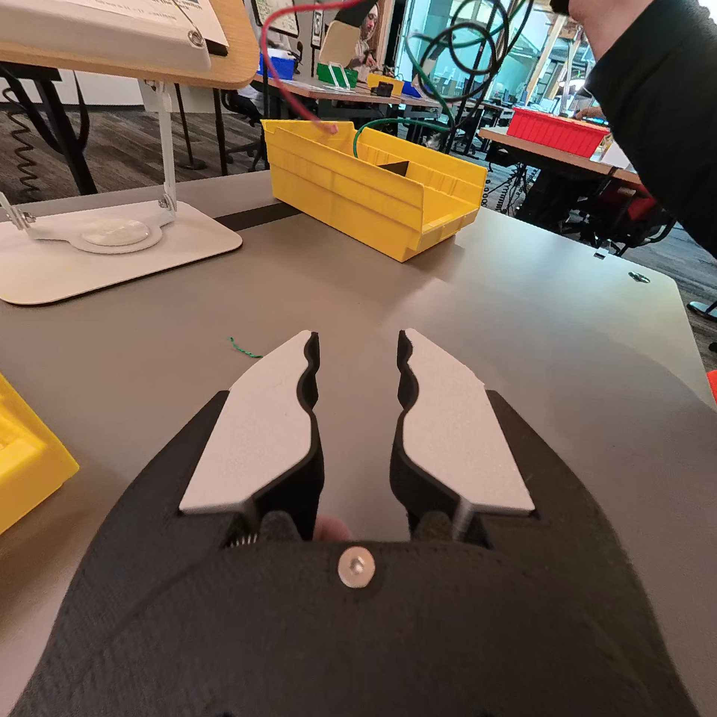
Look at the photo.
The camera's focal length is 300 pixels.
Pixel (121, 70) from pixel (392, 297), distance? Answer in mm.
The distance from pixel (121, 70) to pixel (392, 297) is 297 mm.
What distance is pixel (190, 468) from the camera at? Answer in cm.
Seen from the camera, pixel (190, 468) lies at a depth of 6.9 cm.
